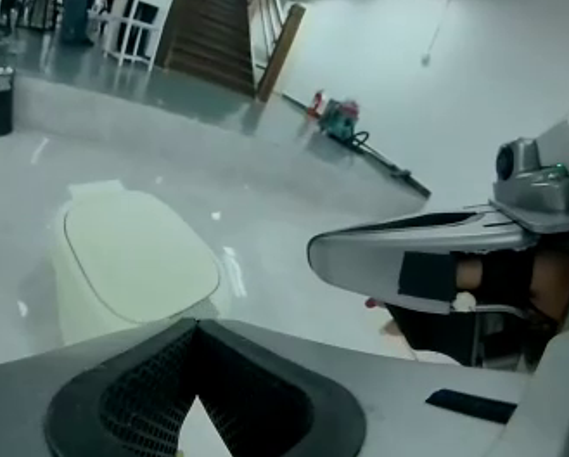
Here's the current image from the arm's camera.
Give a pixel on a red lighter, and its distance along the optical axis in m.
Red lighter not found

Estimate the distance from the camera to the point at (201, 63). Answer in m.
2.64

